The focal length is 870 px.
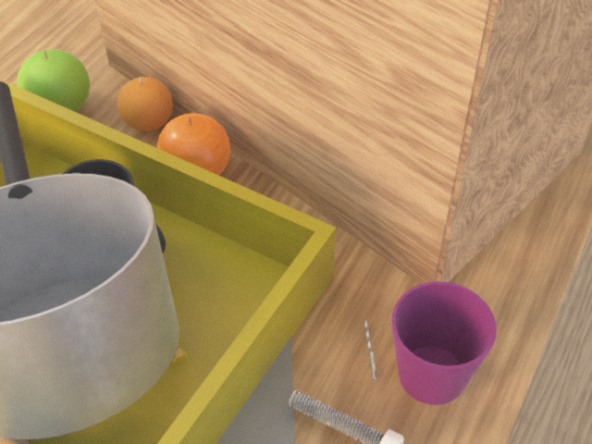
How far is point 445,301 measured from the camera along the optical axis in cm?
74.6

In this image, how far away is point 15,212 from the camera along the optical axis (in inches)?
29.88

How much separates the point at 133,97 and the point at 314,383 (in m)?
0.377

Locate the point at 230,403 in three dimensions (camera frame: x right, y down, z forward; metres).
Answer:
(-0.054, 0.151, 0.719)

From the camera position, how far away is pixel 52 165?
3.075 ft

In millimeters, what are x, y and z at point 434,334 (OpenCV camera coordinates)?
(124, 101, 775)

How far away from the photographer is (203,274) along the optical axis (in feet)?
2.760

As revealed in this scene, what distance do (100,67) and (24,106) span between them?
163mm

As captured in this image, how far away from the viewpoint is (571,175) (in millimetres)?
927

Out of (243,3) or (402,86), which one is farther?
(243,3)

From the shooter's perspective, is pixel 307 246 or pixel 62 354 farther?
pixel 307 246

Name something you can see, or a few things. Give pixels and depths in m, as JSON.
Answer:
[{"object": "cup", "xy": [440, 339], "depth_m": 0.777}]

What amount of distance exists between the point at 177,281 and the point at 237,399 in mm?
155

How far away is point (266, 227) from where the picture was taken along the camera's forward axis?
2.685ft

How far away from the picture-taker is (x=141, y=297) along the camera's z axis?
0.648m

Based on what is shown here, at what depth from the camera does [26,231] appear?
0.772 metres

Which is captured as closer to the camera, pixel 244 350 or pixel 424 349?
pixel 244 350

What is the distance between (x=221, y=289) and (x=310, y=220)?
11.4 cm
